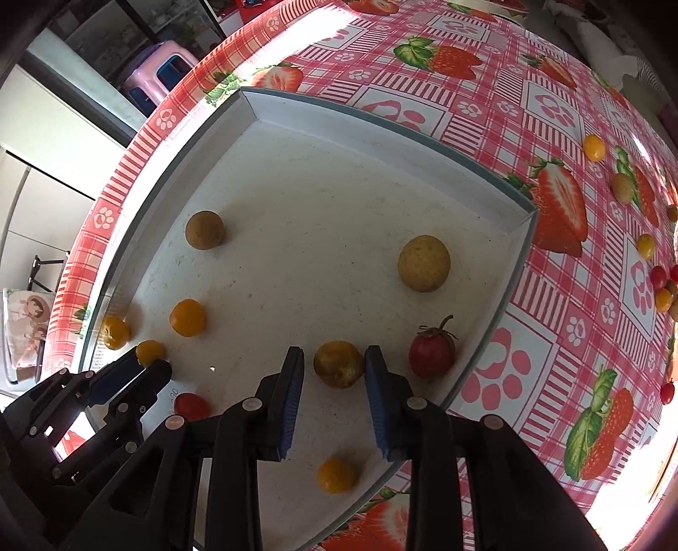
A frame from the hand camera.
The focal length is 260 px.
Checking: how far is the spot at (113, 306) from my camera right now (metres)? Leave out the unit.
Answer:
0.147
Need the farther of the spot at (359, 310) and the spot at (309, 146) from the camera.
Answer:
spot at (309, 146)
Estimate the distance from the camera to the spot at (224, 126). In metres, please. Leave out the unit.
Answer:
0.151
